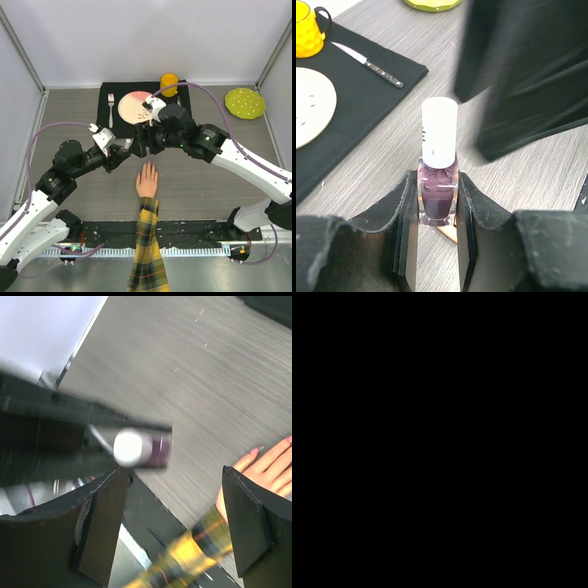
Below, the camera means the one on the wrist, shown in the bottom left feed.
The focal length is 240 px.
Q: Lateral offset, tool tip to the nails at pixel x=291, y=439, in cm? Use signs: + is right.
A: 17.0
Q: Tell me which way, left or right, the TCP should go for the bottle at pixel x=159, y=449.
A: left
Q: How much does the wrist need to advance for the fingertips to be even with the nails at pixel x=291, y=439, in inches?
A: 5.8
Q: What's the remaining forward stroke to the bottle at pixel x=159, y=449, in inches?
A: 0.7
